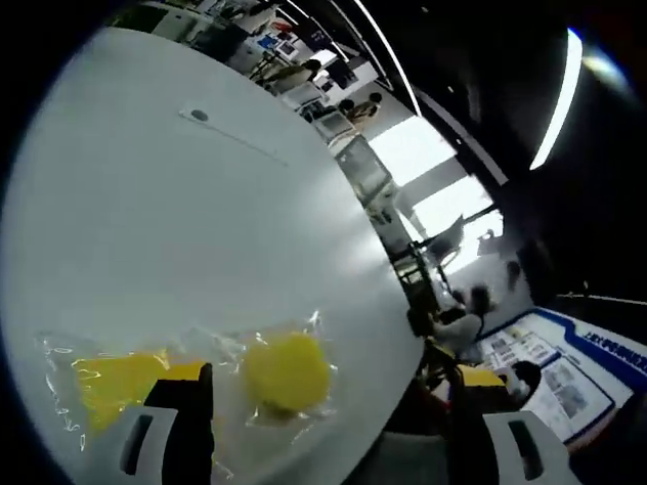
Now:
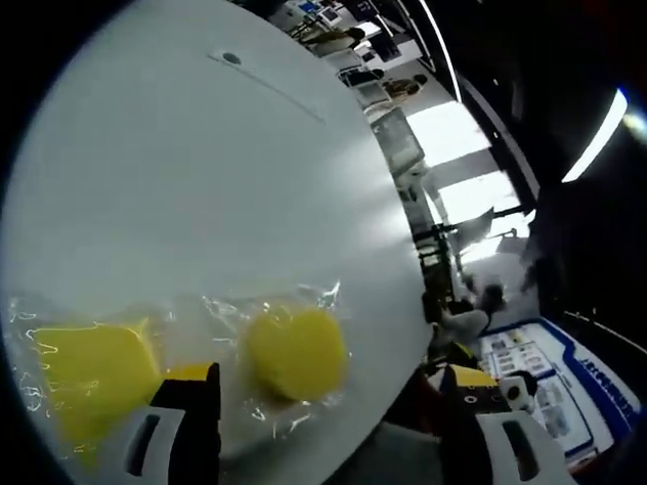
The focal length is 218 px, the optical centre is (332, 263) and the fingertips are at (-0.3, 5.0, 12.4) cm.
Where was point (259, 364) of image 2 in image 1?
[256, 383]
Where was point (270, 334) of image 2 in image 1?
[262, 356]
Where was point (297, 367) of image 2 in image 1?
[289, 382]
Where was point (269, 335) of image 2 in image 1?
[261, 357]
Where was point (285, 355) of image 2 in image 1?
[277, 372]
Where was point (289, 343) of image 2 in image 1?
[279, 361]
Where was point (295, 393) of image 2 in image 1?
[287, 404]
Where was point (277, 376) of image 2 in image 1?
[272, 391]
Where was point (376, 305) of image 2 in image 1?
[359, 327]
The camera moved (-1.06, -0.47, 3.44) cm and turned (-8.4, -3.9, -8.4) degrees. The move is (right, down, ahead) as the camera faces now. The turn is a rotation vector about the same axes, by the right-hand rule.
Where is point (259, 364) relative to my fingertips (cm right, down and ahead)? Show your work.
Same point in image 1: (256, 383)
Lens distortion: too large to triangulate
Depth ≈ 14.1 cm
Right of the camera ≈ -5.4 cm
Down from the camera ≈ 7.4 cm
Offset = (right, down, depth) - fingertips = (-5.4, 7.4, 14.1) - (-0.3, 5.0, 12.4) = (-5.1, 2.4, 1.7) cm
Between the fingers? no
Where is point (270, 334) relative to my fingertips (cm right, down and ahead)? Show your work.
Same point in image 1: (262, 356)
Lens distortion: too large to triangulate
Depth ≈ 14.1 cm
Right of the camera ≈ -4.3 cm
Down from the camera ≈ 4.9 cm
Offset = (right, down, depth) - fingertips = (-4.3, 4.9, 14.1) - (-0.3, 5.0, 12.4) = (-4.0, -0.1, 1.7) cm
Between the fingers? no
